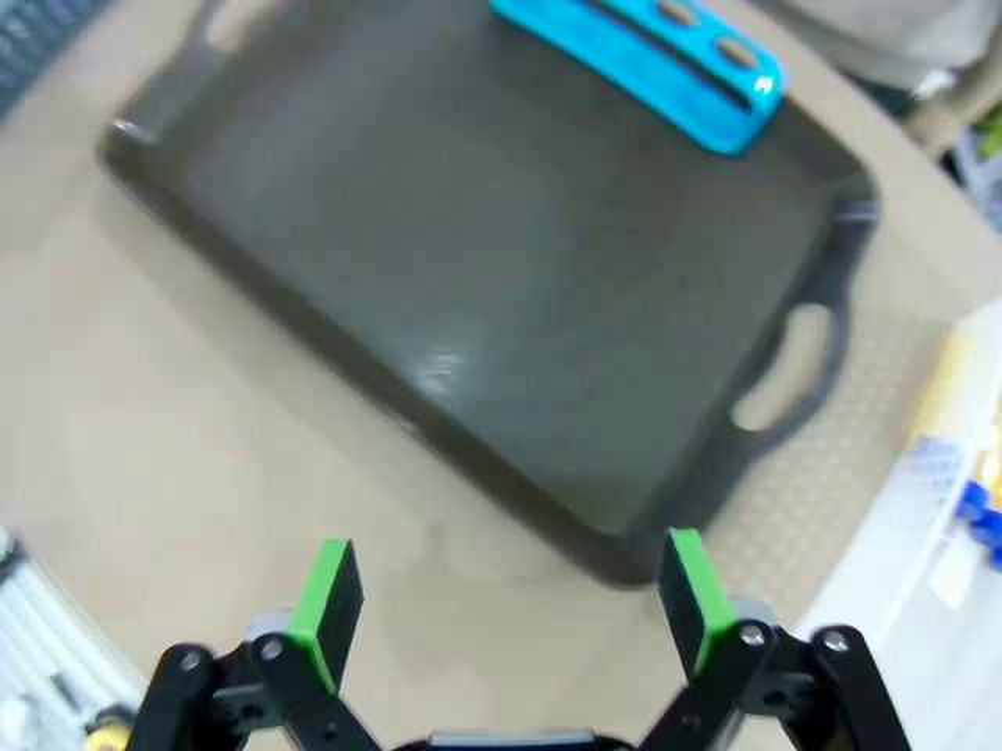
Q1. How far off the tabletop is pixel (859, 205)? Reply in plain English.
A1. Relative to the tabletop, the height of pixel (859, 205) is 0.7 inches.

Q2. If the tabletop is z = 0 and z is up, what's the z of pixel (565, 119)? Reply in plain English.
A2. Relative to the tabletop, the height of pixel (565, 119) is 0.0 inches.

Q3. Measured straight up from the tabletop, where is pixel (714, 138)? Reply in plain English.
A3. Measured up from the tabletop, pixel (714, 138) is at 0.6 inches.

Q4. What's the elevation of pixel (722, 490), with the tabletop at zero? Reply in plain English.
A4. Relative to the tabletop, the height of pixel (722, 490) is 1.0 inches.

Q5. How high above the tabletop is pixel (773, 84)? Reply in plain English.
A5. Pixel (773, 84) is 2.3 inches above the tabletop.

